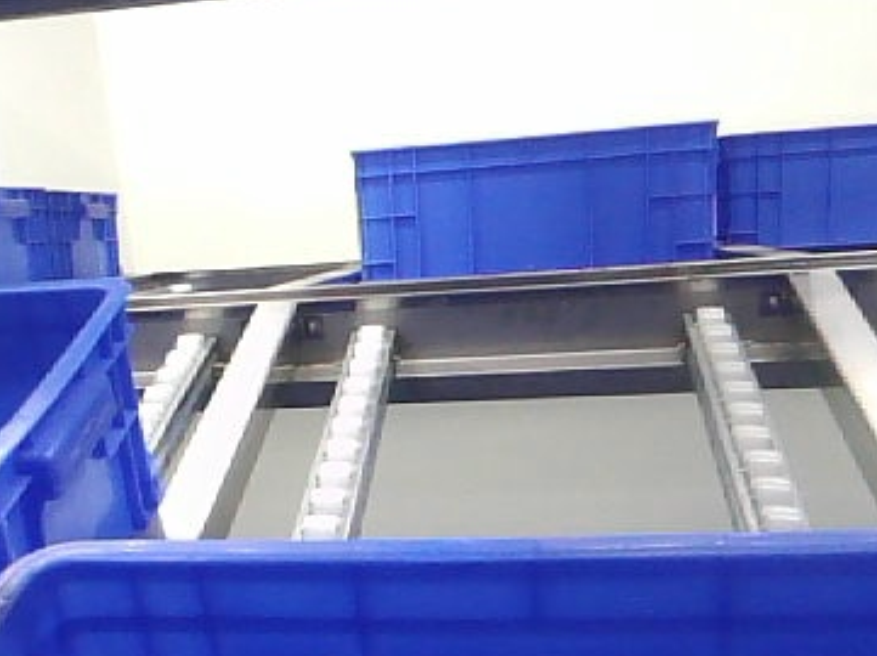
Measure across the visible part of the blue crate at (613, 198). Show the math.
True span ≈ 39.6 cm
Edge pixels: (361, 214), (712, 190)
Span in pixels = √((712 - 361)² + (214 - 190)²) = 352 px
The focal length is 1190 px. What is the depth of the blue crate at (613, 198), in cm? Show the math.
Depth = focal length · true span / span in pixels = 1190 · 39.6 / 352 = 133.9 cm
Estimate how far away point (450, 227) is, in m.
1.40
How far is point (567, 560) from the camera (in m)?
0.44
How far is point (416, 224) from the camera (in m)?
1.40
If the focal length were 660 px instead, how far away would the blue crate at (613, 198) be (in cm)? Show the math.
Depth = focal length · true span / span in pixels = 660 · 39.6 / 352 = 74.2 cm
